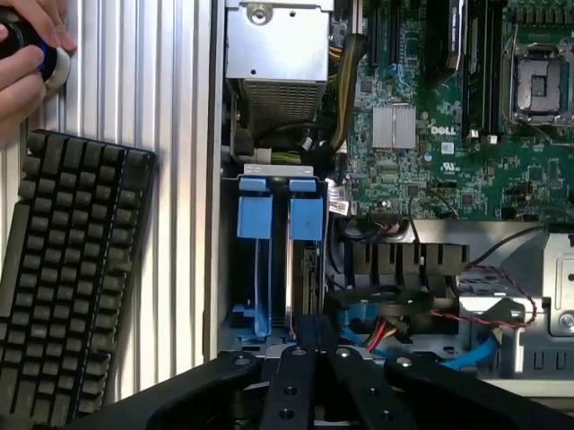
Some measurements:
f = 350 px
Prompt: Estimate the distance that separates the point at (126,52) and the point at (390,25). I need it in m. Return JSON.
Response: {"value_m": 0.284}

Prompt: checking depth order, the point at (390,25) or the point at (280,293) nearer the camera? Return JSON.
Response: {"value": "point at (280,293)"}

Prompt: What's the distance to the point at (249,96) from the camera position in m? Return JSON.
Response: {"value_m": 0.248}

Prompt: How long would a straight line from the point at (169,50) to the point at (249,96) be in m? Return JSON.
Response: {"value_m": 0.196}

